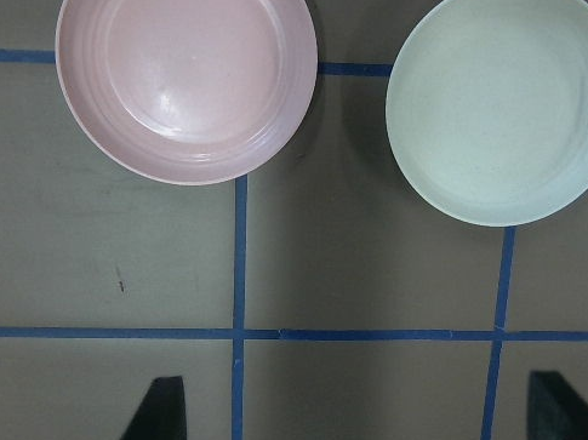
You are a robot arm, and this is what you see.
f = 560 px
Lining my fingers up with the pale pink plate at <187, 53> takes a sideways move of 4.4 in left.
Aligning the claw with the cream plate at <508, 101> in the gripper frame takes 6.2 in right and 3.7 in up.
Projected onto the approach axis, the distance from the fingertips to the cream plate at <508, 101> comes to 13.0 in.
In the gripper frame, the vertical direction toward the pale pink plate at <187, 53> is up.
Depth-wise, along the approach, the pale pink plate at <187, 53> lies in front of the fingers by 12.4 in.
